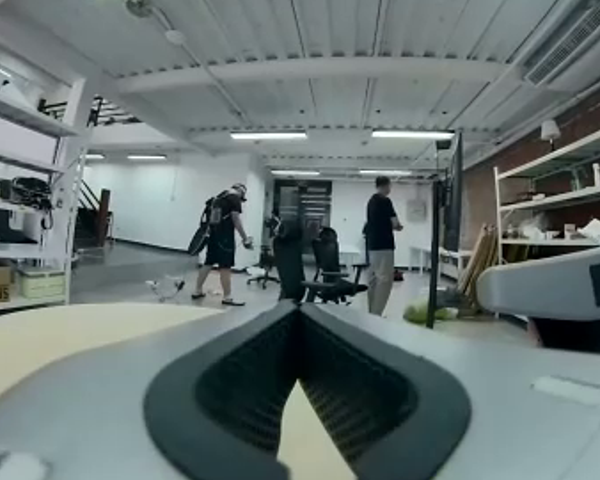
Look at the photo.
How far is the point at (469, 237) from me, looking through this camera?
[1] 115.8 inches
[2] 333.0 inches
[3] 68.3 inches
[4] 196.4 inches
[4]
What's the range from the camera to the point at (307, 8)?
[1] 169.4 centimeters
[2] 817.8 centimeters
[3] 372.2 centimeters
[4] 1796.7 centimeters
[1]
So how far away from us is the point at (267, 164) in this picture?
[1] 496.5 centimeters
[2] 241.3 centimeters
[1]
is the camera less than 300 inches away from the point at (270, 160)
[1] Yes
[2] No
[1]
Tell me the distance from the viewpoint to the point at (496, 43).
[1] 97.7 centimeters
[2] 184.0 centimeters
[2]
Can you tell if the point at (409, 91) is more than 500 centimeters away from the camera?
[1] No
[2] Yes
[1]
